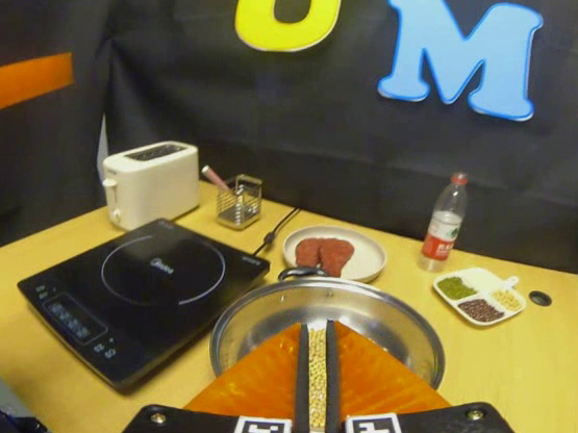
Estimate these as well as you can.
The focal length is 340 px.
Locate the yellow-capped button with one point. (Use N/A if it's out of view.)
N/A
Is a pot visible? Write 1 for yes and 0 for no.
1
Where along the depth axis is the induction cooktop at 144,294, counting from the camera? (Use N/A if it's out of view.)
~16.6 in.
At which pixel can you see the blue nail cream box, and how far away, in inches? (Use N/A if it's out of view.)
N/A
